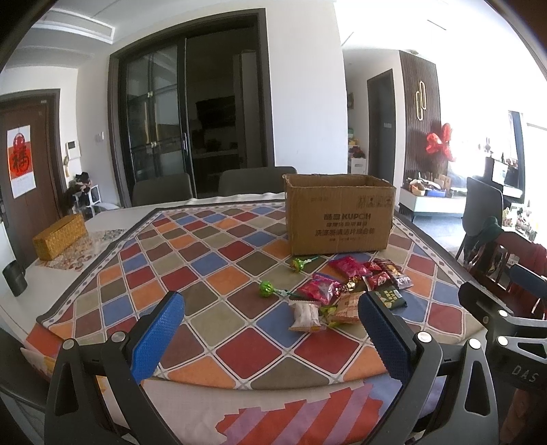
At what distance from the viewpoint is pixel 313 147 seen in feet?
5.049

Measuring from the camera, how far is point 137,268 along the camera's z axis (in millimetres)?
434

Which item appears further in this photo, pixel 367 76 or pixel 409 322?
pixel 367 76

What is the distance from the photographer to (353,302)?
266mm

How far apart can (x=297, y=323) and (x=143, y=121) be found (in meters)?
2.119

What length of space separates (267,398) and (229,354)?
0.269ft

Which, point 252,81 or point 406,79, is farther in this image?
point 406,79

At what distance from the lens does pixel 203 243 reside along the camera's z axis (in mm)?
528

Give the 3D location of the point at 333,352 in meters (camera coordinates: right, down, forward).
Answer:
(0.081, 0.156, 0.232)

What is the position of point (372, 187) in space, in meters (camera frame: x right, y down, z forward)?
(0.202, -0.090, 0.377)

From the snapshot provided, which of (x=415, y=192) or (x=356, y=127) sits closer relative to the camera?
(x=415, y=192)

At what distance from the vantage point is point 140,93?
1.371 m

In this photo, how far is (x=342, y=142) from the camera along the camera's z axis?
4.980 feet

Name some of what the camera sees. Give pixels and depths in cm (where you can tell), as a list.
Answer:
- woven yellow box [59, 236]
- pale wrapped snack [305, 317]: 26.7 cm

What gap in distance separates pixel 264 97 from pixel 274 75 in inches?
8.10

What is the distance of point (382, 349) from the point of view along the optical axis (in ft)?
0.235

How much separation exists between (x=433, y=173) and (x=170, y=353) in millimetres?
3241

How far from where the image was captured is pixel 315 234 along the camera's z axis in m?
0.425
